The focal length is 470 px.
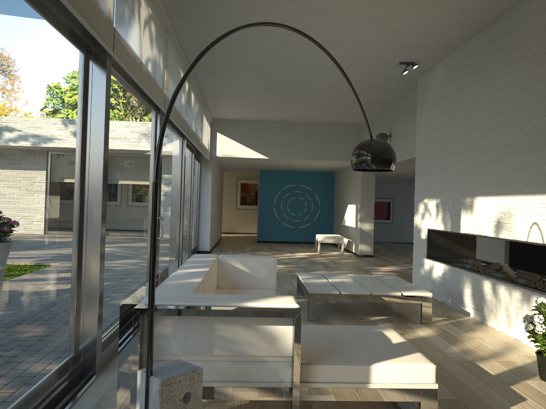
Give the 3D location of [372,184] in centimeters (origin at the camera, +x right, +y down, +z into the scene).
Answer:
(229, -32, 1090)

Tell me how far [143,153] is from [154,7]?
52.8 inches

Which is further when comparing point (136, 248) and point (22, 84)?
point (136, 248)

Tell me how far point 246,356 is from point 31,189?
1340mm

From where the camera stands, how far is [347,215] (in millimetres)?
12253

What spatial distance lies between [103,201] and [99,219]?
119 millimetres

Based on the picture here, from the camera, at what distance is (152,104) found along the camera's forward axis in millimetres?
4642

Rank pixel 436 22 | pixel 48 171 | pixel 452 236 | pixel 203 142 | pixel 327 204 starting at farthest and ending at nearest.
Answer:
pixel 327 204
pixel 203 142
pixel 452 236
pixel 436 22
pixel 48 171

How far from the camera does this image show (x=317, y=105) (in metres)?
8.93

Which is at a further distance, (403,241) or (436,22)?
(403,241)

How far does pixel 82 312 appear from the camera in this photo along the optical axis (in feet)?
9.92

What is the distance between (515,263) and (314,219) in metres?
6.71

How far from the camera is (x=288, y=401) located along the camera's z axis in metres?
2.73

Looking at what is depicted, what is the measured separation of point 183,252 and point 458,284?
446cm

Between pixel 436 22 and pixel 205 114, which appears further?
pixel 205 114

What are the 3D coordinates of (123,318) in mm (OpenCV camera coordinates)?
(-705, 567, 2236)

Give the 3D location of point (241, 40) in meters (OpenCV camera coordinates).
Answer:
(-0.37, -1.85, 5.54)

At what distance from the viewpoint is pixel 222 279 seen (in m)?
4.24

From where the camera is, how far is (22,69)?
2.21 meters

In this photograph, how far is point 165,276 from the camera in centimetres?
311

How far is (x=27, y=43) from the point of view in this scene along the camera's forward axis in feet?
7.38

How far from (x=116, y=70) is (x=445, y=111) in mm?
4116

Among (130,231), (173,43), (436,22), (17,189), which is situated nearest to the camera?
(17,189)
